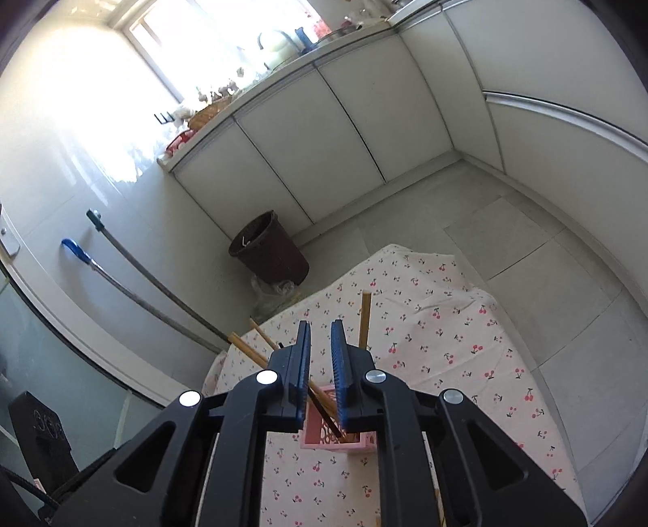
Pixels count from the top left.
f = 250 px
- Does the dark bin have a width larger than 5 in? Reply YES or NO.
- YES.
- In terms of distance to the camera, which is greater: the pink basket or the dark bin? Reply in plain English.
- As for the pink basket and the dark bin, the farther away is the dark bin.
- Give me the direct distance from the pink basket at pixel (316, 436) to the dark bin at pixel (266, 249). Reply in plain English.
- The distance of the pink basket at pixel (316, 436) from the dark bin at pixel (266, 249) is about 31.0 in.
